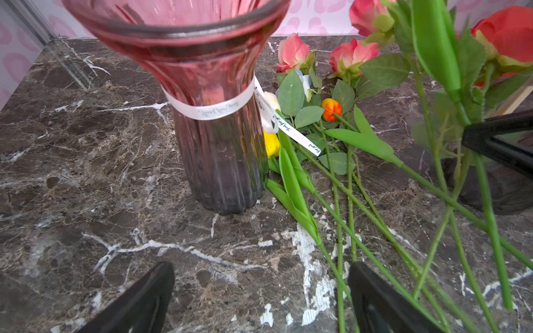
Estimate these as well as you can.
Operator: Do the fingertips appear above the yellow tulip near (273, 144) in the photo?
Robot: No.
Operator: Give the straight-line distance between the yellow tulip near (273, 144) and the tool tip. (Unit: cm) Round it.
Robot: About 19 cm straight-line.
